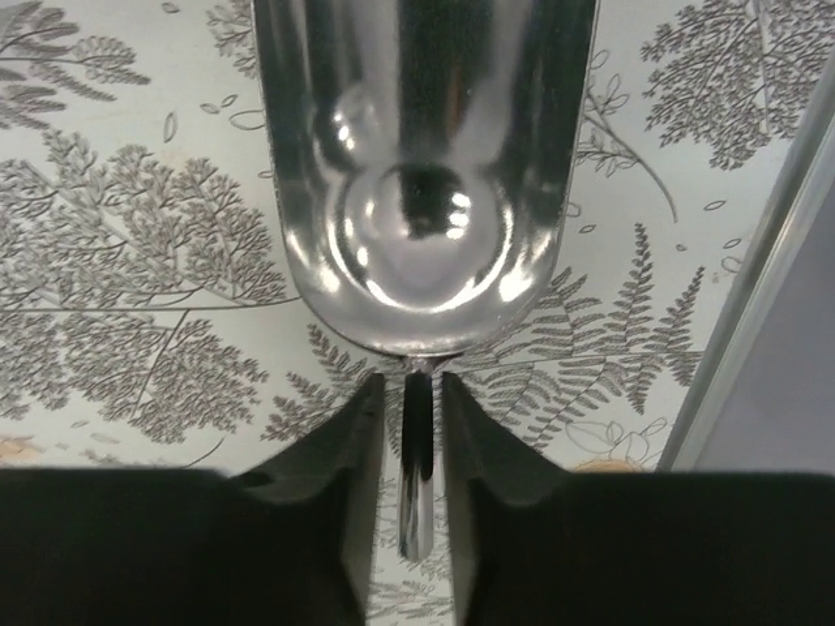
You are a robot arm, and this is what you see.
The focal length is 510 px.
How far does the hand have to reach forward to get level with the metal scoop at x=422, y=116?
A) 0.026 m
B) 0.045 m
A
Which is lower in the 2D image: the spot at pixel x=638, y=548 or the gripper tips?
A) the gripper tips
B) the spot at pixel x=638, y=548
B
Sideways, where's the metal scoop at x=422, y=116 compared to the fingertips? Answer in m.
right 0.002 m
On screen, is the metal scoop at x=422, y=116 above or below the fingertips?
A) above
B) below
A
